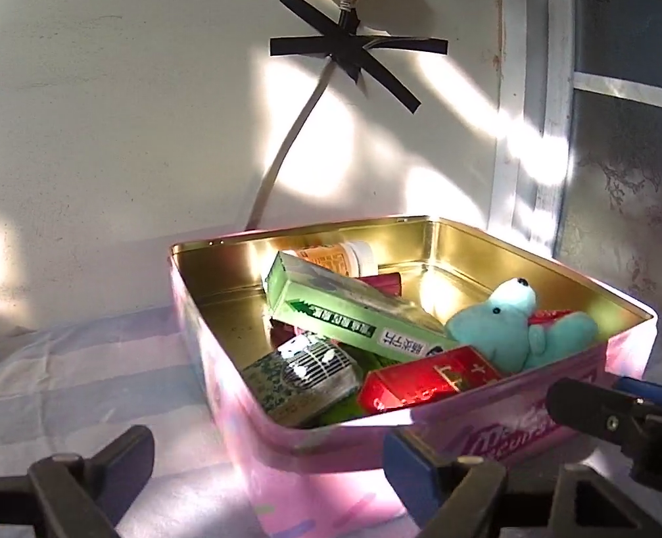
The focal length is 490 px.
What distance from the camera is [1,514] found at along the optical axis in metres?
0.072

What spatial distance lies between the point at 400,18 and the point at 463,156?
203 millimetres

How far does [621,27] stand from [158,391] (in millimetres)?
660

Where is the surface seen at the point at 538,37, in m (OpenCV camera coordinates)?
(0.289, -0.318, 0.574)

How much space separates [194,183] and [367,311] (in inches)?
9.75

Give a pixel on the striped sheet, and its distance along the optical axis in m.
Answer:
[80,385], 0.331 m

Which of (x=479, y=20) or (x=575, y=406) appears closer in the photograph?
(x=575, y=406)

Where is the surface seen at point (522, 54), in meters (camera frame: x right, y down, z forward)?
(0.264, -0.290, 0.582)

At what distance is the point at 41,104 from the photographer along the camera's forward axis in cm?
36.3

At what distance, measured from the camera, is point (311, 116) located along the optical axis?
505 millimetres

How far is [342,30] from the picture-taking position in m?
0.481

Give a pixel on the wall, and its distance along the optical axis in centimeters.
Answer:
[28, 116], 36.0 centimeters

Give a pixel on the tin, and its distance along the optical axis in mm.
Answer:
(475, 253), 517 mm

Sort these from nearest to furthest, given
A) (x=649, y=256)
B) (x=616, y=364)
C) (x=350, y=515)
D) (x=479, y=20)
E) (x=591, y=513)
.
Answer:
(x=591, y=513)
(x=350, y=515)
(x=616, y=364)
(x=649, y=256)
(x=479, y=20)

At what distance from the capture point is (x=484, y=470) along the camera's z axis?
0.095 meters

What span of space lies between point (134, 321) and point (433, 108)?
42.9cm

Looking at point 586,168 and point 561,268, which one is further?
point 586,168

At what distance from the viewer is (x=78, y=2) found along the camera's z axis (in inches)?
13.70

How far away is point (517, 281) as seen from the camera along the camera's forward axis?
0.346 meters

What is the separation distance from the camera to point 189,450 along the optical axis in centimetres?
27.2
